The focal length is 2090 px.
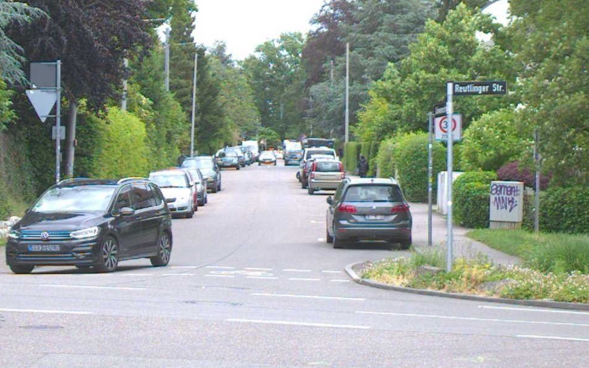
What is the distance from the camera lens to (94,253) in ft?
117

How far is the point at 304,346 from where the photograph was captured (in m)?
18.4

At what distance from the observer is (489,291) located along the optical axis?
29.7m

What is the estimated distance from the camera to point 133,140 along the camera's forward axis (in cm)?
6684

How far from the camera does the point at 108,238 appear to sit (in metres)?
35.5

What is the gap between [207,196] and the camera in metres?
66.6

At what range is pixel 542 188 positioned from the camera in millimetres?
52532

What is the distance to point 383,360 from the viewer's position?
17.2m

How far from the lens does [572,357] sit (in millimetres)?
18246
